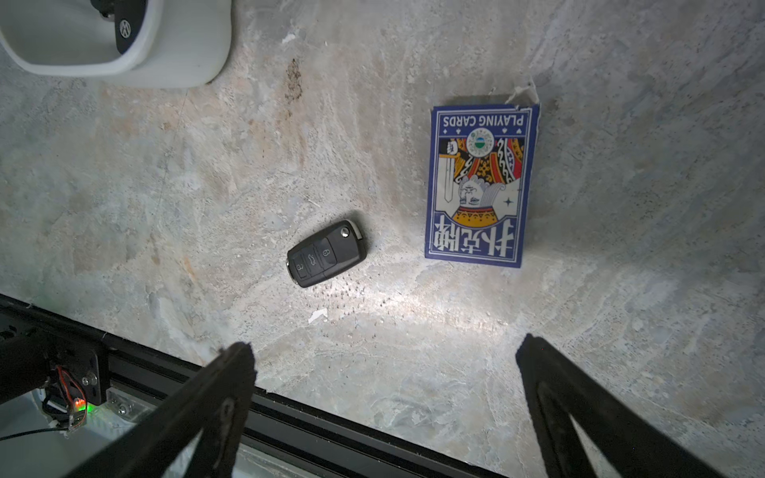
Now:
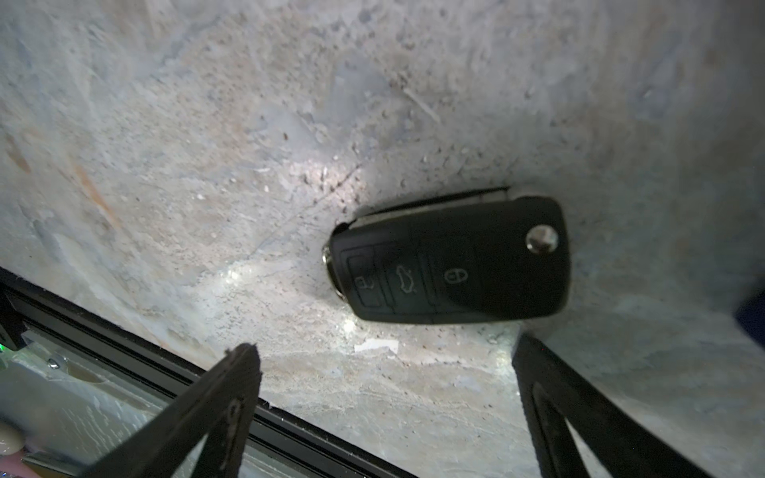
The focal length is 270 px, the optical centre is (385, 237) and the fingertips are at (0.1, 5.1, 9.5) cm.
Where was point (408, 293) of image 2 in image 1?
[314, 265]
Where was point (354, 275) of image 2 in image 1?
[295, 264]
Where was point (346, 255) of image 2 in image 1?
[292, 257]
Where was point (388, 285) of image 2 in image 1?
[307, 264]
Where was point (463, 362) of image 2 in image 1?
[355, 310]
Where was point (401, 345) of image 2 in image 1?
[328, 310]
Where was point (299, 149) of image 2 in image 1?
[277, 226]
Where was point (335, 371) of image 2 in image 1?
[301, 342]
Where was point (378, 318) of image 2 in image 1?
[307, 283]
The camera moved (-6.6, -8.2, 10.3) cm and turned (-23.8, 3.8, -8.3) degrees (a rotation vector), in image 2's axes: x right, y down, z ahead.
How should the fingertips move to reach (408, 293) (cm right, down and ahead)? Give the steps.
Match in image 1: (314, 265)
Lens distortion: small
Without the rotation = (314, 265) rotated by (23.8, -3.8, 8.3) degrees = (295, 136)
Shift in y = 136 − 293 = -157 px
Pixels from centre = 136 − 237 = -101 px
Depth = (focal length × move down − pixels from centre × move ahead) ÷ shift = (270 × (-8.2) − (-101) × 10.3) ÷ (-157) = (-2214 − (-1040.3)) ÷ (-157) = -1173.7 ÷ (-157) = 7.5 cm
Right of the camera ≈ 0.6 cm
Down from the camera ≈ 1.4 cm
From the fingertips = (right, down, depth) − fingertips = (0.6, 1.4, 7.5) − (0.1, 5.1, 9.5) = (0.5, -3.7, -2.0) cm
Between the fingers? no
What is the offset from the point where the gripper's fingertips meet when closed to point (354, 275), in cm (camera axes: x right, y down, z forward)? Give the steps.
Match in image 1: (295, 264)
Lens distortion: small
Without the rotation = (295, 264) rotated by (23.8, -3.8, 8.3) degrees = (274, 132)
Shift in y = 132 − 275 = -143 px
Pixels from centre = 132 − 237 = -105 px
Depth = (focal length × move down − pixels from centre × move ahead) ÷ shift = (270 × (-8.2) − (-105) × 10.3) ÷ (-143) = (-2214 − (-1081.5)) ÷ (-143) = -1132.5 ÷ (-143) = 7.9 cm
Right of the camera = (x − centre x) × depth ÷ focal length = (354 − 385) × 7.9 ÷ 270 = -0.9 cm
Down from the camera = (y − centre y) × depth ÷ focal length = (275 − 237) × 7.9 ÷ 270 = 1.1 cm
From the fingertips = (right, down, depth) − fingertips = (-0.9, 1.1, 7.9) − (0.1, 5.1, 9.5) = (-1.0, -4.0, -1.6) cm
Between the fingers? no
